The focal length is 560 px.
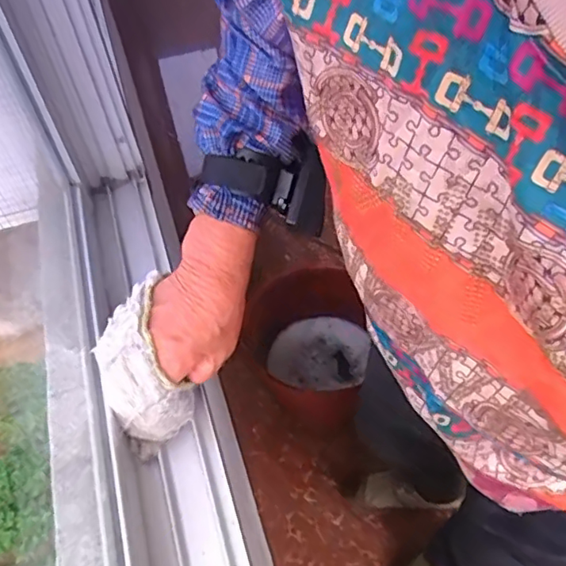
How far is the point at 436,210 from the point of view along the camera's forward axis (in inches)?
8.99

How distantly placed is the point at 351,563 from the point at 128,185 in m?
0.842

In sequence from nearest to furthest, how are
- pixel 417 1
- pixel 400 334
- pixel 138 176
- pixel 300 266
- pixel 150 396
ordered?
pixel 417 1
pixel 400 334
pixel 150 396
pixel 138 176
pixel 300 266

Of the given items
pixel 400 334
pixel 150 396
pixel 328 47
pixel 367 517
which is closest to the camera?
pixel 328 47

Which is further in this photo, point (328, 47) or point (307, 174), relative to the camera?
point (307, 174)

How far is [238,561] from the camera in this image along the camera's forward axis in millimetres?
416

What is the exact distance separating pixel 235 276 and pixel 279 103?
135mm

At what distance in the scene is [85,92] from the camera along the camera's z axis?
0.652 meters

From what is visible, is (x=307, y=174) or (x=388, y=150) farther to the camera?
(x=307, y=174)

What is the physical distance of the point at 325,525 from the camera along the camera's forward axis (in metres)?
1.134

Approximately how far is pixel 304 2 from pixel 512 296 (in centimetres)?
14.6

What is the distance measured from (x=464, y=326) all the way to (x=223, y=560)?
0.311 meters

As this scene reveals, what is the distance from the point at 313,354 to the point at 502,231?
1.107 meters

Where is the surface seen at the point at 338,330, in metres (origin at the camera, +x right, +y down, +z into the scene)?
(0.135, 0.115, 1.350)

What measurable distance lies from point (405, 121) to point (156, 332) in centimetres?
27.8

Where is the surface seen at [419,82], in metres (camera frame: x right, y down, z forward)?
(0.050, -0.073, 0.206)

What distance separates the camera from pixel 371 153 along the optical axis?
0.793ft

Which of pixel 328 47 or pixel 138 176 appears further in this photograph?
pixel 138 176

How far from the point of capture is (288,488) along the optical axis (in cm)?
124.0

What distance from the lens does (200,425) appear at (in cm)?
47.5

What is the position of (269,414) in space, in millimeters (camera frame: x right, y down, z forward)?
(-30, 304, 1291)

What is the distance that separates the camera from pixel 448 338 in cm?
26.5

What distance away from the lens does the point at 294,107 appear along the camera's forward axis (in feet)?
1.371
